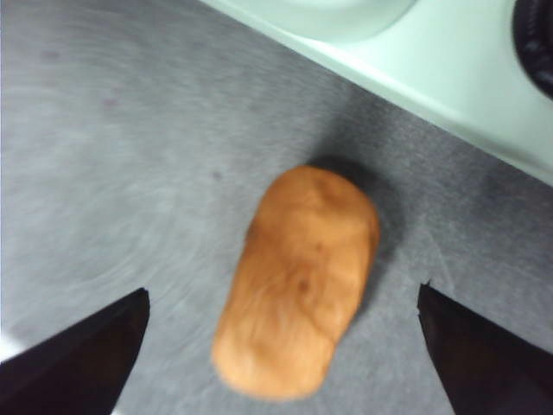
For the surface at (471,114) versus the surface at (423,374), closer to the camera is the surface at (471,114).
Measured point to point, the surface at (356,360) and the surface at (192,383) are 8.5cm apart.
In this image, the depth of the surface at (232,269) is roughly 19.0cm.
